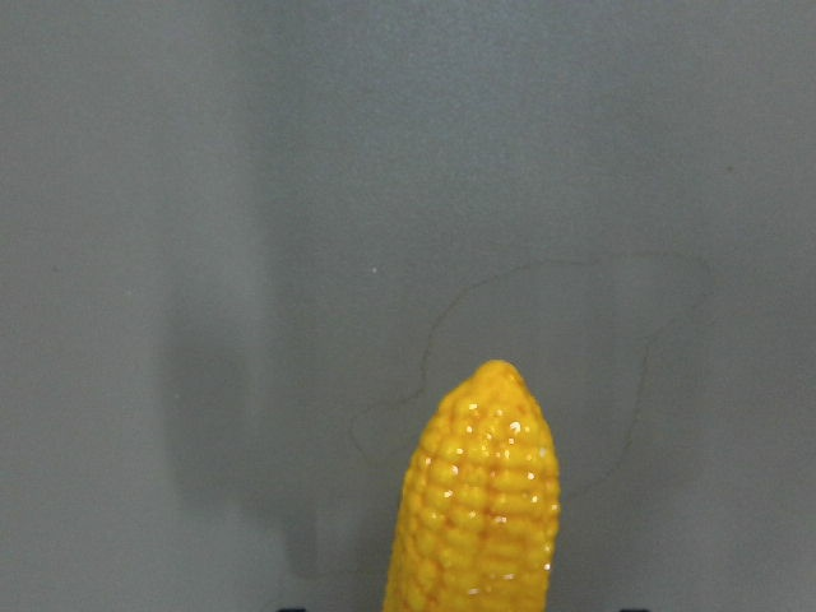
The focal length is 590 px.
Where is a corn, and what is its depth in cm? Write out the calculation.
Position in the image: (477, 522)
Edges: (405, 480), (558, 505)
Size in pixels = √((558 − 405)² + (505 − 480)²) = 155 px
Physical size ≈ 3.6 cm
Depth = focal length × physical size / size in pixels = 590 × 3.6 / 155 = 13.7 cm
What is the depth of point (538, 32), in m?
0.16
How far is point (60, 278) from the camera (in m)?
0.17
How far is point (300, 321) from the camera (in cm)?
17.0
